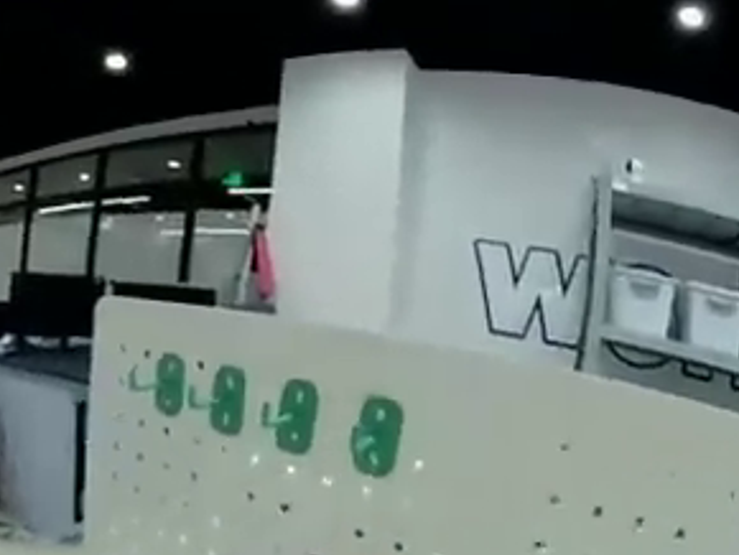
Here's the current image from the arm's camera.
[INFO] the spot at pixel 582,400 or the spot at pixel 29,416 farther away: the spot at pixel 29,416
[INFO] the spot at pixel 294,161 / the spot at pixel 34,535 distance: 2.28 m
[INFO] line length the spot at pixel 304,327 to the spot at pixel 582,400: 0.16 m
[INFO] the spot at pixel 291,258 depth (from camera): 2.79 m
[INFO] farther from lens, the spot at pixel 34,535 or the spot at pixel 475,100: the spot at pixel 475,100
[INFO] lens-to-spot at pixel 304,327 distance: 0.32 m
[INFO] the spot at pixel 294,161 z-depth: 2.85 m
